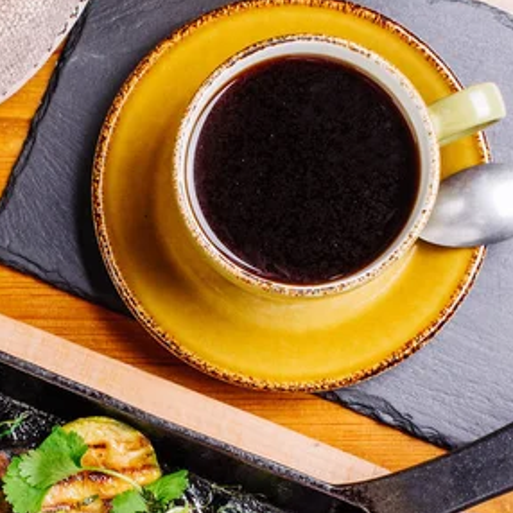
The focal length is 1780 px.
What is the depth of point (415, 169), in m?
0.66
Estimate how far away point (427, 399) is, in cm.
71.3
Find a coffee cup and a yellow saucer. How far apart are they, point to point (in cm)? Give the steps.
Coffee cup: pixel (313, 164), depth ~ 66.0 cm
Yellow saucer: pixel (196, 286), depth ~ 68.6 cm
Gap across the image ~ 5.9 cm
Depth gap = 68.6 - 66.0 = 2.6 cm
Total distance = sqrt(gap across the image**2 + depth gap**2) = sqrt(5.9**2 + 2.6**2) = 6.4 cm
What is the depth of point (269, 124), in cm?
66.3
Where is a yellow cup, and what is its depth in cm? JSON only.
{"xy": [409, 106], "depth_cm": 64.8}
